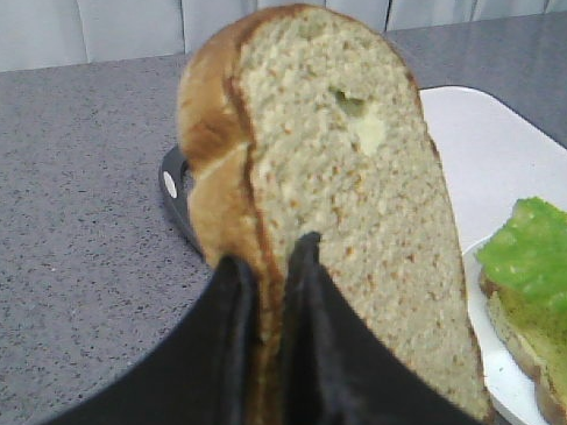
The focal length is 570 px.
(1) is the point at (530,169) more distant from the lens than the point at (28,85)
Answer yes or no.
Solution: no
(2) Given the point at (2,402) and the point at (382,213), return the one closer to the camera.
Solution: the point at (382,213)
(3) Depth-wise, the point at (362,139) or the point at (359,374): which comes first?
Solution: the point at (359,374)
(4) What is the distance between the point at (382,213) and the point at (28,85), measured point to point? A rough figure will do.
Solution: 566 mm
(5) What is the true 3D distance from the point at (2,402) to the point at (362,139)? A rough figure will do.
Solution: 266 mm
(6) How much distance lies between the point at (530,169) and the point at (524,73), point to point? A rough figure will do.
Solution: 224 mm
